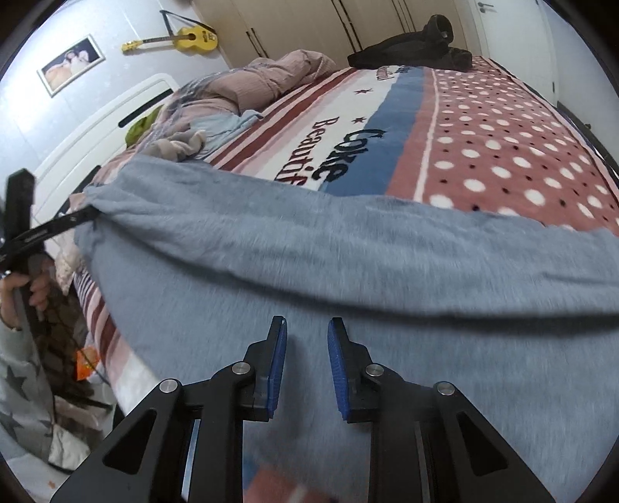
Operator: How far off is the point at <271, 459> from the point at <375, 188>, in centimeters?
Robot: Roughly 22.1 cm.
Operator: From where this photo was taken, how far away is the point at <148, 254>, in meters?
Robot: Estimated at 0.202 m.
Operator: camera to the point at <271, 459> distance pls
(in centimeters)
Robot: The point at <271, 459> sits about 9.5 cm away.
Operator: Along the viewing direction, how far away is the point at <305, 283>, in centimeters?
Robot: About 14.4 cm.
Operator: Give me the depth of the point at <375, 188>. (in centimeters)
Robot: Maybe 20.4 cm.
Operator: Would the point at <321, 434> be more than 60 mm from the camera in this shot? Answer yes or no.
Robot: Yes.
